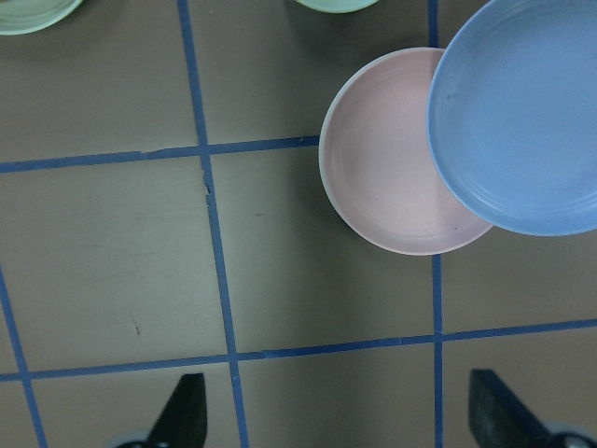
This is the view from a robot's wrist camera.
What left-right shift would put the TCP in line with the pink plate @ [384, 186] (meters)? 0.07 m right or so.
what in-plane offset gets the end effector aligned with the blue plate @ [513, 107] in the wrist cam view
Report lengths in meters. About 0.18 m right and 0.14 m up.
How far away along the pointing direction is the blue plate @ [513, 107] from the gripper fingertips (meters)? The blue plate @ [513, 107]: 0.24 m.
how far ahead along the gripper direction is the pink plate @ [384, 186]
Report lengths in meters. About 0.31 m, forward only.
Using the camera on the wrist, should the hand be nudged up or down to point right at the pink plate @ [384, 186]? The answer is up.
